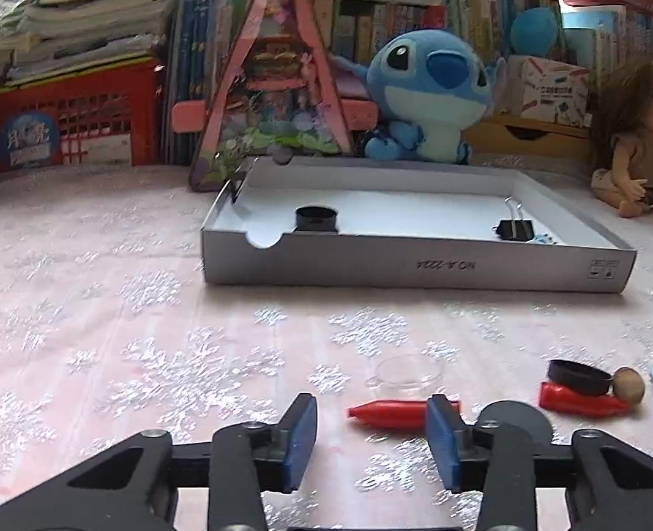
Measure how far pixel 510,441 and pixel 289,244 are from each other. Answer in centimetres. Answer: My estimate is 19.7 cm.
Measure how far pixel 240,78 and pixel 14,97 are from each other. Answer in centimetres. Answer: My estimate is 32.6 cm.
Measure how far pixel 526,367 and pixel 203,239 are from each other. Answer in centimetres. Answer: My estimate is 19.5 cm.
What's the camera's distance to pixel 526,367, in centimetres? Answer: Depth: 21.5 cm.
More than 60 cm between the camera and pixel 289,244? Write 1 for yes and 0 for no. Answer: 0
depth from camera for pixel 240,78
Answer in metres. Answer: It's roughly 0.443 m from the lens.
